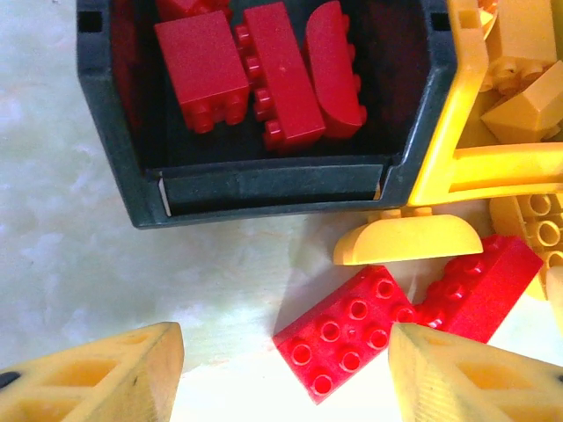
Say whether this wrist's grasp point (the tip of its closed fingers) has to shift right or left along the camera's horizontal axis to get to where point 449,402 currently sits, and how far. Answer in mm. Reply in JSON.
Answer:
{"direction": "right", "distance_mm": 29}

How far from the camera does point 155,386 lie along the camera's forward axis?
0.250 ft

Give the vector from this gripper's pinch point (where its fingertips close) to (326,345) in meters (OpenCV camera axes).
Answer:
(0.019, 0.031, 0.059)

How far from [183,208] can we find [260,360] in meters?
0.09

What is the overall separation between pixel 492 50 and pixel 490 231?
98mm

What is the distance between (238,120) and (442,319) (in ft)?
0.45

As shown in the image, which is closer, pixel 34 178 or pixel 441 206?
pixel 34 178

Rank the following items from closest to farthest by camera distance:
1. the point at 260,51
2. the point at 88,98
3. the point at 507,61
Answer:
1. the point at 88,98
2. the point at 260,51
3. the point at 507,61

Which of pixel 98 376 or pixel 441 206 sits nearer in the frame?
pixel 98 376

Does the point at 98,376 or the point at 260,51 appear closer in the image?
the point at 98,376

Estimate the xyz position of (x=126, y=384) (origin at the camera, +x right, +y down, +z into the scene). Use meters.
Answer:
(-0.029, 0.032, 0.063)

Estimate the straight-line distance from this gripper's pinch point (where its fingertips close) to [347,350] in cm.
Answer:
7.3

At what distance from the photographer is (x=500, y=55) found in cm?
17.4

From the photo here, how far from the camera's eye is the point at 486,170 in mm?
156

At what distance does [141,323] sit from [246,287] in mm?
52

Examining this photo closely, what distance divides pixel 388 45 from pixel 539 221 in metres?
0.12

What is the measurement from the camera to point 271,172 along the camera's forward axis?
5.45 inches

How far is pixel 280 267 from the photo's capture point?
17.7 cm

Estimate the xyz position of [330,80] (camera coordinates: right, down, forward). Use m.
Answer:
(0.022, -0.060, 0.158)

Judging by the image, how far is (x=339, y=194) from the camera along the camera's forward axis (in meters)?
0.15

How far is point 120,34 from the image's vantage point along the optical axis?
0.366 feet

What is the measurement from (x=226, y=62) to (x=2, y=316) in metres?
0.15

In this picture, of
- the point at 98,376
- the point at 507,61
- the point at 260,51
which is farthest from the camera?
the point at 507,61

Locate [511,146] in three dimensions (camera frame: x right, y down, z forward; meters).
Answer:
(0.104, -0.029, 0.154)

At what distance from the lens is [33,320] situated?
15.7 centimetres

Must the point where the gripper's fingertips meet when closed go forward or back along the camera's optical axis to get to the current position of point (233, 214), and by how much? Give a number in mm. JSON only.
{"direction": "forward", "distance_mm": 50}

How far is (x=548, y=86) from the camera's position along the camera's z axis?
176 mm
